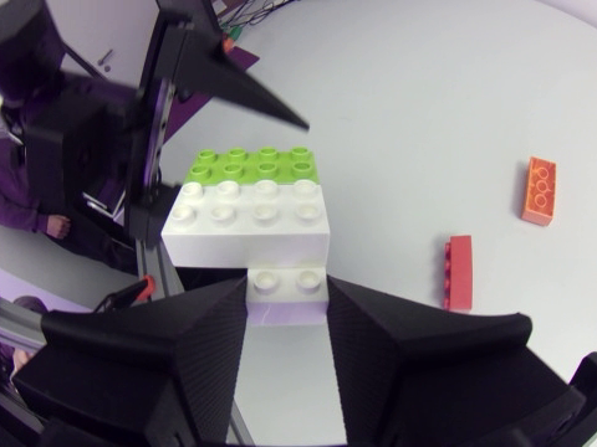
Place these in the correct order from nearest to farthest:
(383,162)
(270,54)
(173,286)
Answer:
1. (383,162)
2. (173,286)
3. (270,54)

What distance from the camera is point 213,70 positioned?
0.126 m

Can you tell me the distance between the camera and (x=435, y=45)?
14.03 inches

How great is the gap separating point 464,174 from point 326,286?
23.6 cm

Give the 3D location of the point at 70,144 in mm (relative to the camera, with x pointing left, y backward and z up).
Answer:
(100, -91, 33)

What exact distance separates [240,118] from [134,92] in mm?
406

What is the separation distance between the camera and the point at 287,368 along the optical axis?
263 mm

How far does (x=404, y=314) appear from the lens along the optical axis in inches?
2.46

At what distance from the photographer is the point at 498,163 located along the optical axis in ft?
0.797

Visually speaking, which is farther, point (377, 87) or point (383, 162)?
point (377, 87)

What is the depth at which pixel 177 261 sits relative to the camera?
0.359 feet

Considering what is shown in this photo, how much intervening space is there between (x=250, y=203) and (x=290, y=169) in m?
0.032

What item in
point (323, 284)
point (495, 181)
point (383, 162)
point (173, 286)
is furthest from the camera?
point (173, 286)

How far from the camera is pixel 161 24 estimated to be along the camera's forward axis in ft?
0.355

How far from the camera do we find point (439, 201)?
0.863 ft

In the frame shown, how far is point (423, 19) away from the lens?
0.402 m

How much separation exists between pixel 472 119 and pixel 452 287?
0.210 metres

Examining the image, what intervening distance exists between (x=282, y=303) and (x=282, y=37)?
0.728 meters

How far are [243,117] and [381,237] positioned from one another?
373 millimetres

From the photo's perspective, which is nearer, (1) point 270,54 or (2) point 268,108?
(2) point 268,108

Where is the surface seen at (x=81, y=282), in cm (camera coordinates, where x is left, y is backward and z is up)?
(104.2, -105.3, -30.2)

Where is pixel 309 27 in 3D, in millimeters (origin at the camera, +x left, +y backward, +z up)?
(-29, -584, 486)

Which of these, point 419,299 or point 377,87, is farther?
point 377,87
